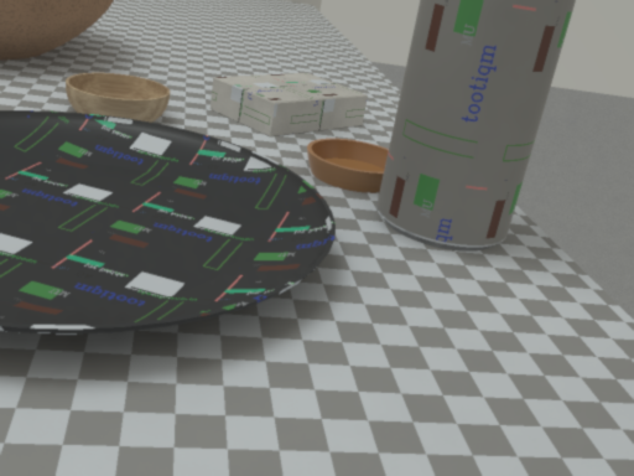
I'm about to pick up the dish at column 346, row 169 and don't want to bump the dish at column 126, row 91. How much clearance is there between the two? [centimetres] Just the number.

9

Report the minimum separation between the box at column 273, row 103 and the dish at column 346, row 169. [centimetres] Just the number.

4

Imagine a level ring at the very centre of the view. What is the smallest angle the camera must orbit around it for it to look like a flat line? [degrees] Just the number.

24

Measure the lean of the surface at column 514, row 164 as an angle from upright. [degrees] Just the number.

0

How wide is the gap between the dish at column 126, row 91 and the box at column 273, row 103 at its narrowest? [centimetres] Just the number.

4

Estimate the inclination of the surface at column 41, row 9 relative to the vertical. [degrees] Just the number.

27

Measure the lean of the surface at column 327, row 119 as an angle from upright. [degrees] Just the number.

0

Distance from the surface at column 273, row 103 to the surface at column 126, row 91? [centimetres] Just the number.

10

